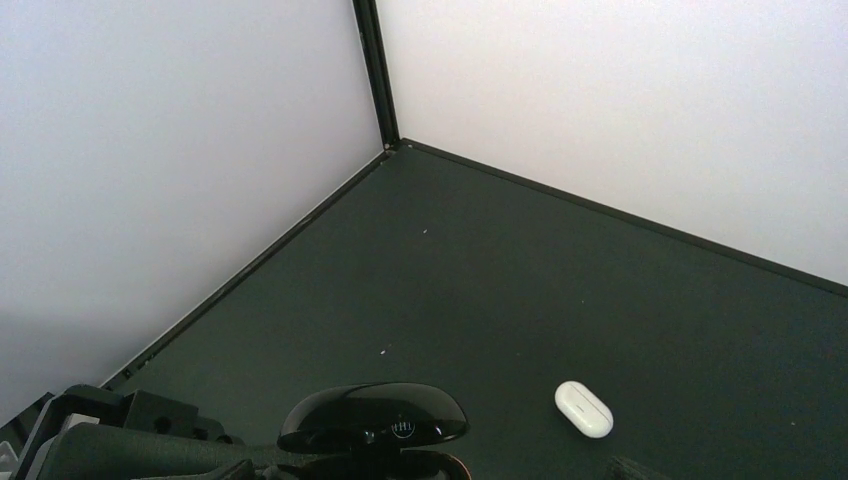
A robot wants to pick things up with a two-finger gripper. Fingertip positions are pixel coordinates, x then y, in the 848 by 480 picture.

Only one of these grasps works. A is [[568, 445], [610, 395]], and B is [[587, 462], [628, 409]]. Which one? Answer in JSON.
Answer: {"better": "A", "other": "slips"}

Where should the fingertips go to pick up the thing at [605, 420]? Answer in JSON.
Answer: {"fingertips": [[563, 429], [600, 395]]}

